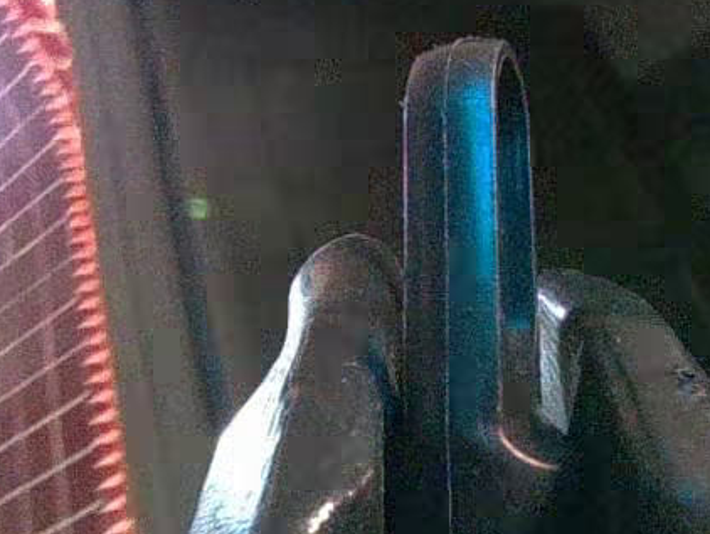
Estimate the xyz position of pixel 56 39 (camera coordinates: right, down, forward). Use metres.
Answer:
(-0.337, -0.259, 0.806)

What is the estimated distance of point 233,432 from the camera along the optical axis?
6.3 centimetres

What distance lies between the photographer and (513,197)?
2.87 inches

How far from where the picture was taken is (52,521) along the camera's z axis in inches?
25.10

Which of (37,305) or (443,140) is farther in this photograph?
(37,305)

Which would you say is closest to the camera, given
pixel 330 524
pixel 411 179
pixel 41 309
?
pixel 330 524

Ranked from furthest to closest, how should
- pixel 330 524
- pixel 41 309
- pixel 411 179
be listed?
1. pixel 41 309
2. pixel 411 179
3. pixel 330 524

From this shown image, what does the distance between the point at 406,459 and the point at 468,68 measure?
0.04 meters

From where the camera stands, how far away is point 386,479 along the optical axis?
69 mm

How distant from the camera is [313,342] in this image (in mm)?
67

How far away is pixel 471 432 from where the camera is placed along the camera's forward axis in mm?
66

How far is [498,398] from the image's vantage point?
0.07 meters

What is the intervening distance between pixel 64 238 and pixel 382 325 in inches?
28.04

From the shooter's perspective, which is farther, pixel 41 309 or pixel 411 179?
pixel 41 309

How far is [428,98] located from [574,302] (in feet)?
0.09

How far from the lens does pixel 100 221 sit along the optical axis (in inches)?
28.58

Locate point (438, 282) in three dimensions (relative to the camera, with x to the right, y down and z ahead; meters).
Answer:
(0.009, 0.002, 0.073)

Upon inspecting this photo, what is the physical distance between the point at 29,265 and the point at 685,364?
2.520ft

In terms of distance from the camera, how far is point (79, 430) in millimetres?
648

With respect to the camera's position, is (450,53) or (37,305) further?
(37,305)

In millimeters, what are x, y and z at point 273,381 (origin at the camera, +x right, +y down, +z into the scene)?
(-7, 11, 65)
